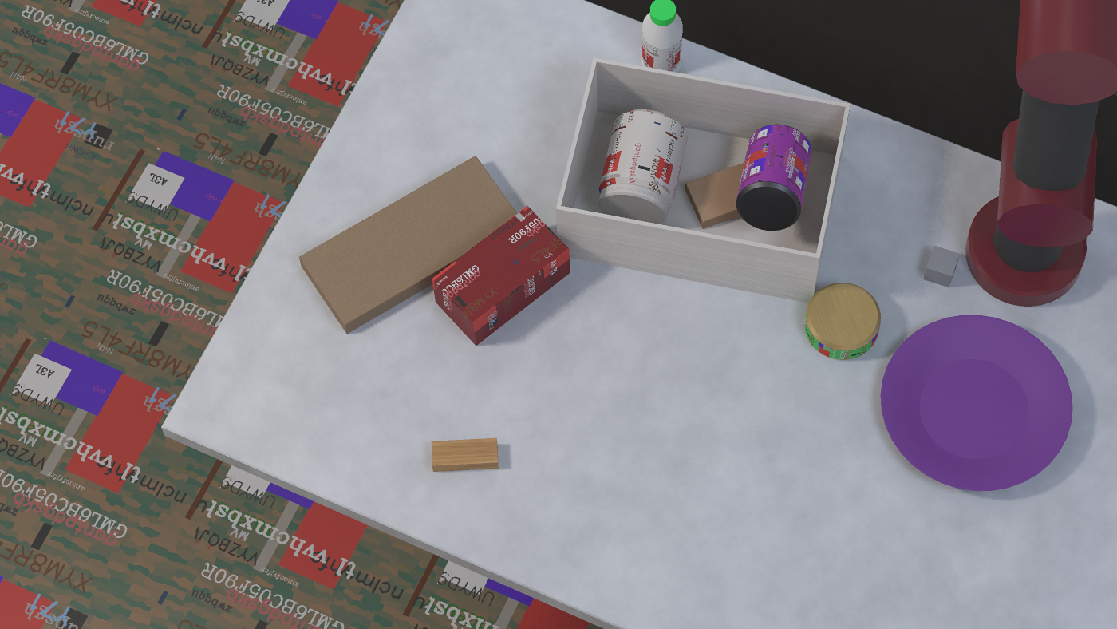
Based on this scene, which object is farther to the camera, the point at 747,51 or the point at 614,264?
the point at 747,51

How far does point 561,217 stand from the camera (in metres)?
2.92

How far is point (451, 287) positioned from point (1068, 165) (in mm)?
700

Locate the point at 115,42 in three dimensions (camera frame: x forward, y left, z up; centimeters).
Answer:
(412.6, 70.8, 43.4)

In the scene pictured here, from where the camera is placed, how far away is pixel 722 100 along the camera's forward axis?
3.00m

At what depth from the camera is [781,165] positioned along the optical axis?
9.588 feet

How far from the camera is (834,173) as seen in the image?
291.3 centimetres

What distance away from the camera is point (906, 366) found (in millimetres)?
2926

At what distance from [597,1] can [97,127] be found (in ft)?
2.73

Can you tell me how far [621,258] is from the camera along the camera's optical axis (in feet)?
9.78

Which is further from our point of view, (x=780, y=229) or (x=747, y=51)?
(x=747, y=51)

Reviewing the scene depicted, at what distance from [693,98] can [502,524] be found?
549mm

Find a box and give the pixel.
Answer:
(406, 244)

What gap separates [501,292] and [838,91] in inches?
39.12

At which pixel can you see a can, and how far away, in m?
[774, 177], 2.906 m

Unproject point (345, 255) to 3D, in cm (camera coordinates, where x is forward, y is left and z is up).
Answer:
(298.8, 24.6, 6.9)

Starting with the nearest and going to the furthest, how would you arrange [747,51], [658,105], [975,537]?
[975,537], [658,105], [747,51]

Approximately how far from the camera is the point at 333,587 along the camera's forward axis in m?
3.73

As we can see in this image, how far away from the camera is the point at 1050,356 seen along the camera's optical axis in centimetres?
291.8
